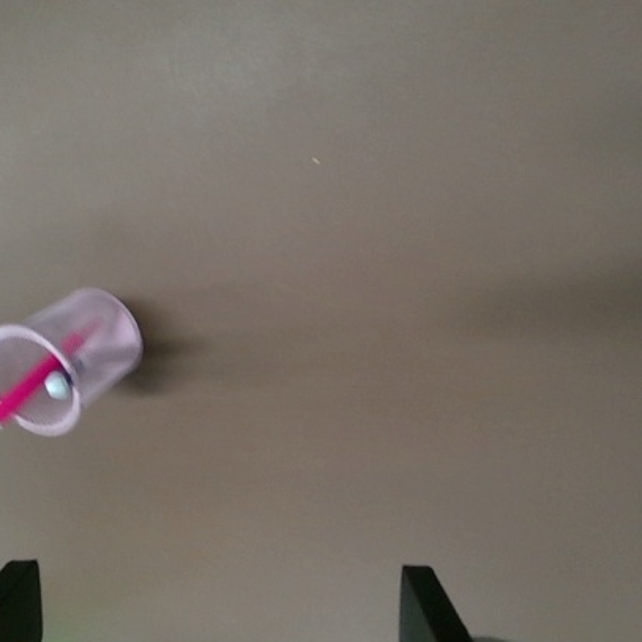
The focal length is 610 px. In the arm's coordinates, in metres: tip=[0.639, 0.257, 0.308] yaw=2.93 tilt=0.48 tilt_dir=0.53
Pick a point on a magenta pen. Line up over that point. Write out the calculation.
Magenta pen: at (29, 390)
Where the gripper would land: (405, 266)
Error right in the image ≈ -0.267 m
Error up in the image ≈ -0.098 m
Image right, in the arm's axes = (cos(yaw), sin(yaw)) = (cos(2.93), sin(2.93)) = (-0.978, 0.210)
Image up, in the arm's axes = (-sin(yaw), cos(yaw)) = (-0.210, -0.978)
Move = error right × image right + error up × image up = -0.267 × (-0.978, 0.210) + (-0.098) × (-0.210, -0.978) = (0.282, 0.040) m
New position = tip + move = (0.639, 0.257) + (0.282, 0.040) = (0.921, 0.297) m
Length of the move = √(0.282² + 0.040²) = 0.285 m
Lined up already (within 0.02 m)? 0.285 ≥ 0.02, so no
